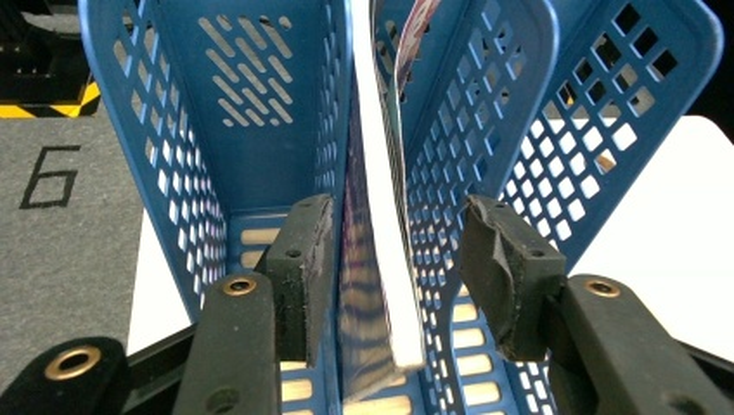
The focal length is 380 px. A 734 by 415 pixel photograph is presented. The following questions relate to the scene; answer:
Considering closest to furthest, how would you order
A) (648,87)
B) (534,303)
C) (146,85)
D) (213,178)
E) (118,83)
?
(534,303) → (118,83) → (146,85) → (648,87) → (213,178)

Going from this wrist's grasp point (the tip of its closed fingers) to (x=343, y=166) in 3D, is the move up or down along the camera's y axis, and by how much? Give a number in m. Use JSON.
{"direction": "up", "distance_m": 0.027}

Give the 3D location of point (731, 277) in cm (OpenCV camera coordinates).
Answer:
(42.9, 8.2, 44.0)

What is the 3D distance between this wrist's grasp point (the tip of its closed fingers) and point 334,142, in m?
0.09

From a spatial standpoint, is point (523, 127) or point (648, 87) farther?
point (648, 87)

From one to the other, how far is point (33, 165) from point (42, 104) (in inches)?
8.25

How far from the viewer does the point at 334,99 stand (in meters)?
0.18

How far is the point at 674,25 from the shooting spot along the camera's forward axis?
0.18 m

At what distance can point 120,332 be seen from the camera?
87.1 cm

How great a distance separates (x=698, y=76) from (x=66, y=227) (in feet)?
4.06

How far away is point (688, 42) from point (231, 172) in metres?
0.30

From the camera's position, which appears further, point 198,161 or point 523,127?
point 198,161

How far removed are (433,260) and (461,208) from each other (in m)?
0.06

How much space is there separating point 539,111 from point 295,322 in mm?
269

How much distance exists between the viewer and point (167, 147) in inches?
7.49

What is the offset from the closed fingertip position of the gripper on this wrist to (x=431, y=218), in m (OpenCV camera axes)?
(0.040, 0.001, 0.174)

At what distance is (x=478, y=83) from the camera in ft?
0.69

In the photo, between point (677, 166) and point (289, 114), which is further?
point (677, 166)

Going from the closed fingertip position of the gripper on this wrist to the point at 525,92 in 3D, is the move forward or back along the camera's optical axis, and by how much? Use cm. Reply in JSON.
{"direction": "forward", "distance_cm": 5.6}

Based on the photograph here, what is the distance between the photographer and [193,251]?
225mm

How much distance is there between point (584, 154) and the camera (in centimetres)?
24.5

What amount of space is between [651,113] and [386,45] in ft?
0.50

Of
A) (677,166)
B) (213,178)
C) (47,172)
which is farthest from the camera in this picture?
(47,172)

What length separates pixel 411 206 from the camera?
333mm

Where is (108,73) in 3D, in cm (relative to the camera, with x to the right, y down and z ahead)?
(-8.8, -4.6, 12.6)

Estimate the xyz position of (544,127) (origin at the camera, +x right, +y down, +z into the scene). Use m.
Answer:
(0.133, -0.060, 0.280)

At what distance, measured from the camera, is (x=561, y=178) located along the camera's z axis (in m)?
0.27
